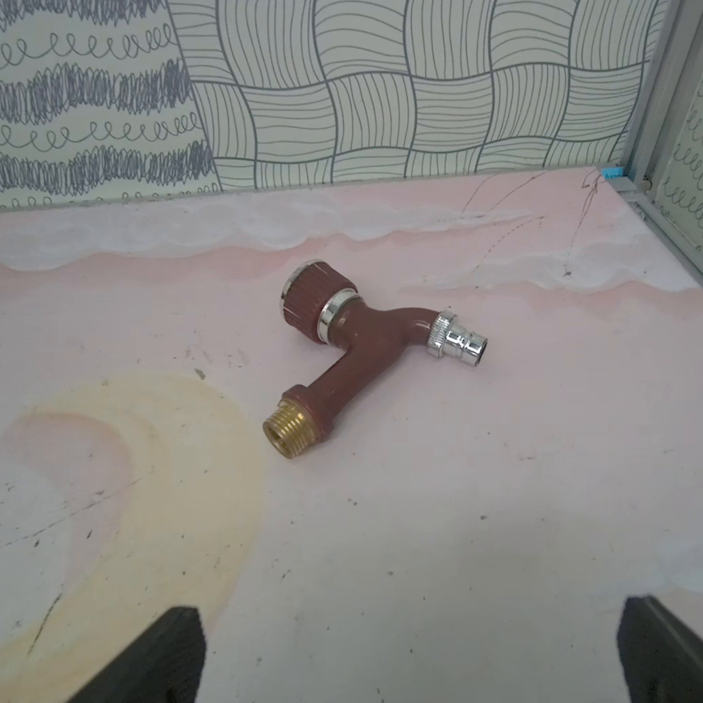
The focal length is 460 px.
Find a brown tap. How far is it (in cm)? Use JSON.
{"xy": [360, 349], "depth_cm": 22.7}
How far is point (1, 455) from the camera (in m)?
0.21
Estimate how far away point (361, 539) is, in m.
0.19
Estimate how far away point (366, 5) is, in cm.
33.8
